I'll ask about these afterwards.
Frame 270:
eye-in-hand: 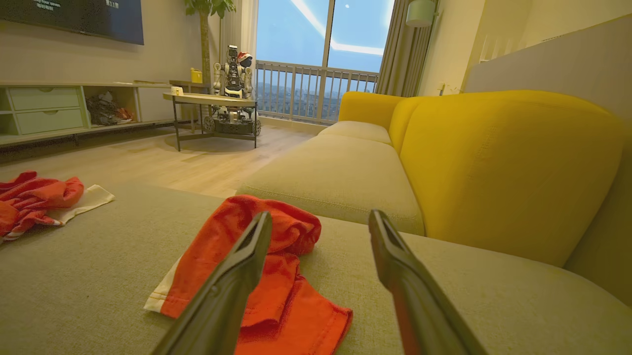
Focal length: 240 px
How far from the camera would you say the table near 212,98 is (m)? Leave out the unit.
2.11

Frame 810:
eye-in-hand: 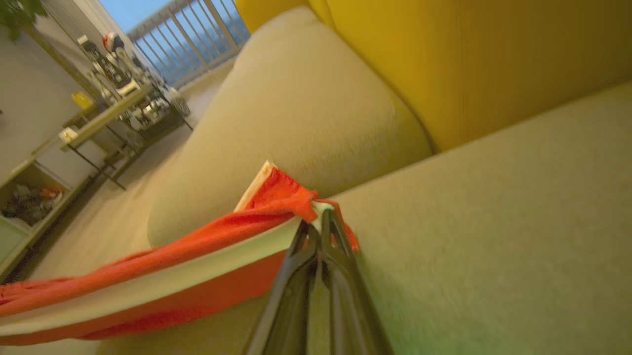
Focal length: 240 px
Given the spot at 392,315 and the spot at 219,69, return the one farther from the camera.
spot at 219,69

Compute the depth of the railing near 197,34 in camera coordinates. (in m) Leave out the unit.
3.15

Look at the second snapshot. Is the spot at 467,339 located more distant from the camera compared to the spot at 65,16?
No

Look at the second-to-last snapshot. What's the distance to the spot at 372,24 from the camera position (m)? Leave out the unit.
3.46

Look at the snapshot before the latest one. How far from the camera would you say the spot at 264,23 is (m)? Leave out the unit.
3.79

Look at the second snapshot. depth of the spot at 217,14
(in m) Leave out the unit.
3.02

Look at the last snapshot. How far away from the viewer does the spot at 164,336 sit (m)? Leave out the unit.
0.20

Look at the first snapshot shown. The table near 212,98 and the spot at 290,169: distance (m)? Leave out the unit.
1.73

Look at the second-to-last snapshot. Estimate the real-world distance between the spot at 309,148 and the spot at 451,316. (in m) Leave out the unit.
1.11

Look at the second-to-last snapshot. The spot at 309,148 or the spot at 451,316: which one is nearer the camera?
spot at 451,316

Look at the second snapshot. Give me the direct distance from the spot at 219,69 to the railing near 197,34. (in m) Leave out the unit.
0.48

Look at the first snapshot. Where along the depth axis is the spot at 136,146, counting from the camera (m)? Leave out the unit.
2.14

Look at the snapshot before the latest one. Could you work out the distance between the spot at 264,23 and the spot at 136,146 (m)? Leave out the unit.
2.93

